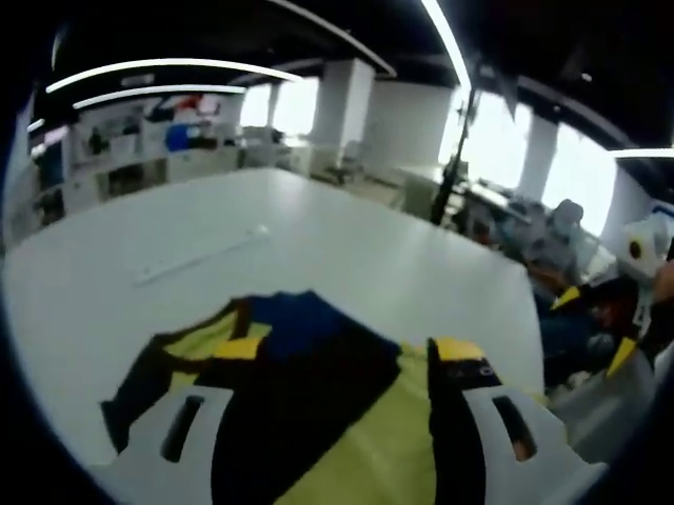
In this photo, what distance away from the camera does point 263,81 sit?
191.72 inches

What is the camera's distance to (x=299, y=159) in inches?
102.71

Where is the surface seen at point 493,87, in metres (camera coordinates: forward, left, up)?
(2.755, -2.825, 3.042)

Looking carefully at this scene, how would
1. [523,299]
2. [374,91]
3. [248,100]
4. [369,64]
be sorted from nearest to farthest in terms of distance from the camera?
[523,299], [369,64], [374,91], [248,100]

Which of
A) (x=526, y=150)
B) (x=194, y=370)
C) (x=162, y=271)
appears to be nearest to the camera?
(x=194, y=370)

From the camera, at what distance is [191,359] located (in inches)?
6.74

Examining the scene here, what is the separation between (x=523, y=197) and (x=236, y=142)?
15.793 feet

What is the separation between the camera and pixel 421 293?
0.36 m

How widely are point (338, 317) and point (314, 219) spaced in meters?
0.33

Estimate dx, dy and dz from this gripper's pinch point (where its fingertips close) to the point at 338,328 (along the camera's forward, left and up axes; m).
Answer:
(0.132, 0.006, -0.048)

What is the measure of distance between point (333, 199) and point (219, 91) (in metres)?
7.48

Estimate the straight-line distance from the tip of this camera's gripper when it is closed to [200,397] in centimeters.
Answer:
8.6

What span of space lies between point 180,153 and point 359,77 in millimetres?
3560

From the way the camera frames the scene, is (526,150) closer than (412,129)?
Yes

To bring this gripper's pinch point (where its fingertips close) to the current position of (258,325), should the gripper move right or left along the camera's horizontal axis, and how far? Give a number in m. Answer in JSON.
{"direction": "left", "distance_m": 0.101}

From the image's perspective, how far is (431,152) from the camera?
4.10 meters

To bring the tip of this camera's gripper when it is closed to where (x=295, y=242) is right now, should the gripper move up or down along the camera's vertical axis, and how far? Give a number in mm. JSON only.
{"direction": "up", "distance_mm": 59}

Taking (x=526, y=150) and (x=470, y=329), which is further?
(x=526, y=150)

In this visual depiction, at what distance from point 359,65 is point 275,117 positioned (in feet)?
9.52

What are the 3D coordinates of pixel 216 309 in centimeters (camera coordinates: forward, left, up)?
(24.8, 16.8, -8.2)

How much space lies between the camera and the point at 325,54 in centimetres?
328.6

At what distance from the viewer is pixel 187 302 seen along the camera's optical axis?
24.2cm

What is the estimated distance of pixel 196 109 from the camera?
472.1cm

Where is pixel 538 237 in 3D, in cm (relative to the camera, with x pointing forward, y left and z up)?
(89.8, -106.8, 5.2)

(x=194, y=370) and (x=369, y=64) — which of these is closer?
(x=194, y=370)

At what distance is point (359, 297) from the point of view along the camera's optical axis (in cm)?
33.0

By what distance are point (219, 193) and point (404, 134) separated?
454.4 centimetres
